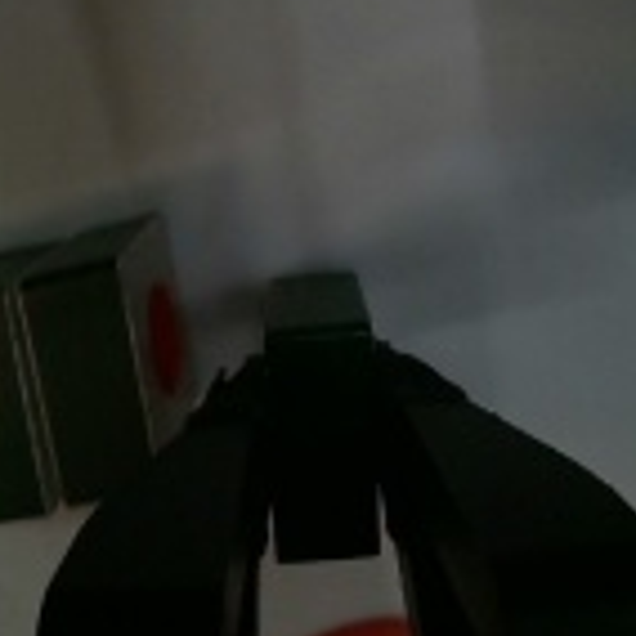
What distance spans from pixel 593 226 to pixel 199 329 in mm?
92

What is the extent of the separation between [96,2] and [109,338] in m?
0.058

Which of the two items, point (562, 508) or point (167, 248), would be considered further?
point (167, 248)

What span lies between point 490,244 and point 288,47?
0.183ft

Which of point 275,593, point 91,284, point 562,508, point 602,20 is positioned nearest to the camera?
point 562,508

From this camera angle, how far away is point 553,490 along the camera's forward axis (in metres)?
0.088

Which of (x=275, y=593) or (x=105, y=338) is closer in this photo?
(x=105, y=338)

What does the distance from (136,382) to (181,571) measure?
0.199 ft

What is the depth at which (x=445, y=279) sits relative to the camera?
162 millimetres

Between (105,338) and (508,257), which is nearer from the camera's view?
(105,338)

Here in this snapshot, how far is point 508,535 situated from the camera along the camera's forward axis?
80 millimetres

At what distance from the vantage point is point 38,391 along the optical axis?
0.133m

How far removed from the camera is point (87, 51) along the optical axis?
5.96 inches

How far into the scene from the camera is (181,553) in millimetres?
79

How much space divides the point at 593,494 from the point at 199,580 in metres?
0.048

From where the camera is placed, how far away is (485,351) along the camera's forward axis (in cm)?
16.6

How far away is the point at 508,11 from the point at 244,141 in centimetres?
6.0

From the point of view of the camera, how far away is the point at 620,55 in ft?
0.495

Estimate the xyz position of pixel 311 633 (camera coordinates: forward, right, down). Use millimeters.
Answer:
(183, -2, 62)

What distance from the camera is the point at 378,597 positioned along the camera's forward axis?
180 mm

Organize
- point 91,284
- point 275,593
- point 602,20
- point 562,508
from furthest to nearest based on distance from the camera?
point 275,593 > point 602,20 > point 91,284 > point 562,508

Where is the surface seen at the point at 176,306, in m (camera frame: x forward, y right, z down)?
(0.160, -0.032, -0.002)

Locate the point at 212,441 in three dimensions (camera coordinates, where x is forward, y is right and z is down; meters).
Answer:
(0.105, -0.016, 0.014)
